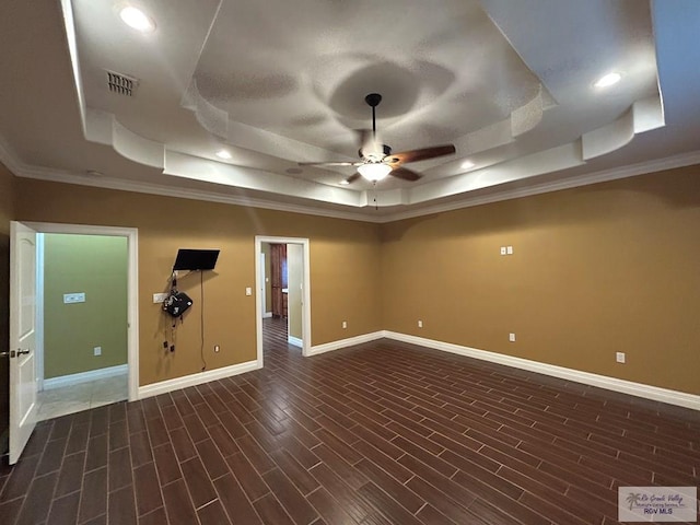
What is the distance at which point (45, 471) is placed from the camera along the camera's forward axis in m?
2.44

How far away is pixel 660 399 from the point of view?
11.3 ft

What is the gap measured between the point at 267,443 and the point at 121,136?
3.31 metres

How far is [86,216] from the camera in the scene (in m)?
3.52

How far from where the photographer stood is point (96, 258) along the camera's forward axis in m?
4.60

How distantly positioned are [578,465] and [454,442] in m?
0.95

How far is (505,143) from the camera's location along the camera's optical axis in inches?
134

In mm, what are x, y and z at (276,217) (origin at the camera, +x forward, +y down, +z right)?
(5176, -804, -1307)

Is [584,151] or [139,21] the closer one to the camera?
[139,21]

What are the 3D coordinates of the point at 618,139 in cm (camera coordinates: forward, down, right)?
(304, -128, 279)

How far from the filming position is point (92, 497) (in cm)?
217

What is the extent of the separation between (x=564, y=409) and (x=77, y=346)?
6643 millimetres

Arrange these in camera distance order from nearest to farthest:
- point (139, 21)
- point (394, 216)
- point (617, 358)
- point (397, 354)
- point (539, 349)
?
point (139, 21)
point (617, 358)
point (539, 349)
point (397, 354)
point (394, 216)

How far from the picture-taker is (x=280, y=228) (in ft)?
17.1

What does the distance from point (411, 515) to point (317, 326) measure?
3.87 m

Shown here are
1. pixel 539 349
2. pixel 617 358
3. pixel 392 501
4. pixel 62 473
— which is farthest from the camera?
pixel 539 349

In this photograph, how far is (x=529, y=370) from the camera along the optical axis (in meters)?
4.49

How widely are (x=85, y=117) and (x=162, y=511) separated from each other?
3.13 m

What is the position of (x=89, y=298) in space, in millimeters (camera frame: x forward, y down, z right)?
(4527, 551, -4041)

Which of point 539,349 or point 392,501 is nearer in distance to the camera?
point 392,501

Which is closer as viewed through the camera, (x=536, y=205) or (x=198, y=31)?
(x=198, y=31)

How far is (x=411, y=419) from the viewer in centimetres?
316

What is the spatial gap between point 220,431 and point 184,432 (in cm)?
37
